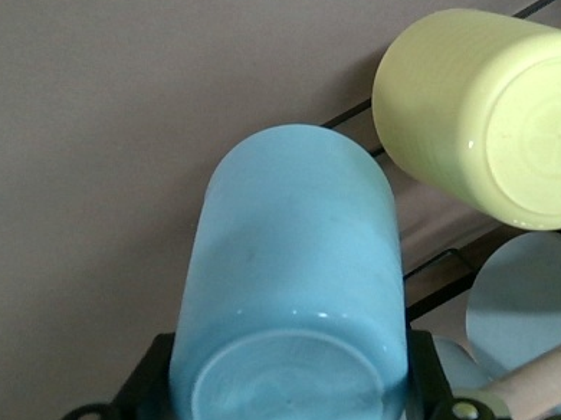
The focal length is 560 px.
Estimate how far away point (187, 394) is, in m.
0.129
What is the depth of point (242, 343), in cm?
12.5
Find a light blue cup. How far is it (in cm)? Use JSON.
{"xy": [288, 373], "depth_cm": 12.8}
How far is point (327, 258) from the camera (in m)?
0.140
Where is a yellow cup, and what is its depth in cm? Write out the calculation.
Location: (512, 114)
Opposite edges: (477, 208), (538, 25)
Apparent size = √((538 - 477)² + (208 - 25)²) = 193 px
Actual size ≈ 5.6 cm
Distance = focal length × actual size / apparent size = 560 × 5.6 / 193 = 16.2 cm
